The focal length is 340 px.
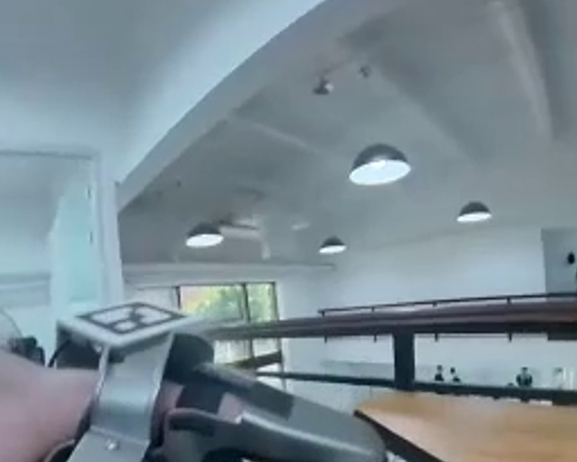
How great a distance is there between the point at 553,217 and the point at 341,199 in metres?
3.553

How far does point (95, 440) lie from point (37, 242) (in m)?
3.411

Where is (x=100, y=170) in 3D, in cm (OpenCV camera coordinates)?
(-136.2, -51.3, 245.3)

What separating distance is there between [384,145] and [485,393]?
2.469 m

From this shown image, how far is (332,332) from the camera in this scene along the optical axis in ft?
3.787

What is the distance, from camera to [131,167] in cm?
239.0

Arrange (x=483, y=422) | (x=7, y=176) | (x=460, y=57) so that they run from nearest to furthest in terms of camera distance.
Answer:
1. (x=483, y=422)
2. (x=7, y=176)
3. (x=460, y=57)

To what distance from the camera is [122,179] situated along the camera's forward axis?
98.02 inches

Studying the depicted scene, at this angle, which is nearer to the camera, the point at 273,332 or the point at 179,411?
the point at 179,411

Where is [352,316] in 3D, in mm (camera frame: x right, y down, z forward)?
(217, 278, 1108)

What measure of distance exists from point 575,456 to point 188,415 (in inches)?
23.34

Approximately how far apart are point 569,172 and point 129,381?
20.019 feet

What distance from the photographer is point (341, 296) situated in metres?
6.780

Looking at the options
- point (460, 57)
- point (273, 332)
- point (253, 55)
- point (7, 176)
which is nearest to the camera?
point (273, 332)

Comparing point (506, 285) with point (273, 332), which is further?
point (506, 285)

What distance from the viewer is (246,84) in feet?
5.623

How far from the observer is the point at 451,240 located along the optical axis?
5.835 meters

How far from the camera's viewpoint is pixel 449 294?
5647 millimetres

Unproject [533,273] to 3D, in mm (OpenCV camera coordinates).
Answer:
(4030, 444, 4982)

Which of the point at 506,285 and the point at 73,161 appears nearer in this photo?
the point at 73,161

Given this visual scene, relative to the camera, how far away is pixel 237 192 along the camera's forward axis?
5.337 m

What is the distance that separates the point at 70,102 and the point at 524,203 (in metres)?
6.060

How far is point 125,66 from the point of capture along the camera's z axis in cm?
275.9
